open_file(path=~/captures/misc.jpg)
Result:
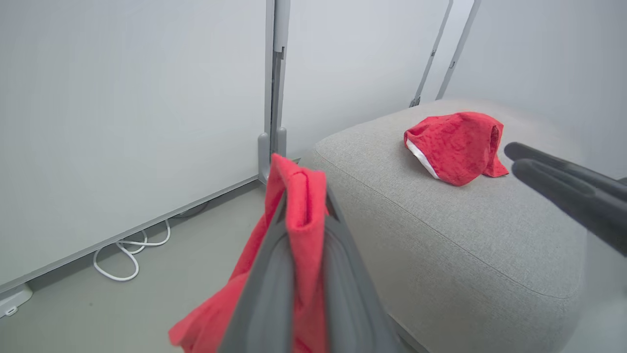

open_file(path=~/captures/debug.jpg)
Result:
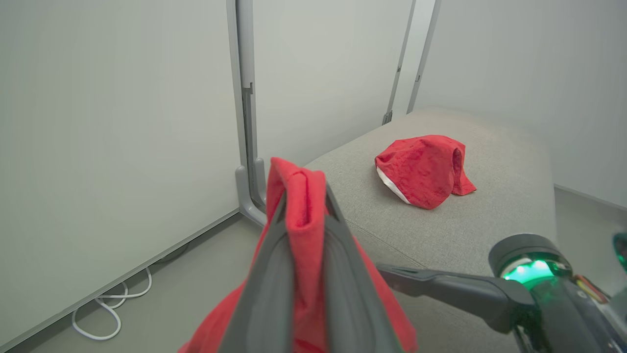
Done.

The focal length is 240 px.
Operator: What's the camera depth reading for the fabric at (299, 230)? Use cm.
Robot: 6.9 centimetres
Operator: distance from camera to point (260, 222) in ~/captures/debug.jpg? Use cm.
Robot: 83.0 centimetres
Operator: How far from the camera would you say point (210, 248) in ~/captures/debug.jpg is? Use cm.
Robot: 80.2 centimetres
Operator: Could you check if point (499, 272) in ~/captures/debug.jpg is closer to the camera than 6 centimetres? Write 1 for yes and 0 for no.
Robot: 0
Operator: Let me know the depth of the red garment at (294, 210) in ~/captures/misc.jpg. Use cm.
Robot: 7.4 centimetres
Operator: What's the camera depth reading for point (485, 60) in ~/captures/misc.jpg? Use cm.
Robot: 114.7 centimetres
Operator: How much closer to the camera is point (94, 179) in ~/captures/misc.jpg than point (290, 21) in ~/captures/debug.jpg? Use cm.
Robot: 21.1 centimetres
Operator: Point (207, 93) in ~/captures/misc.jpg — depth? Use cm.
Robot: 60.2 centimetres
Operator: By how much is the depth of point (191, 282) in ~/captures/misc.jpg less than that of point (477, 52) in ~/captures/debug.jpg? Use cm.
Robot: 50.4 centimetres
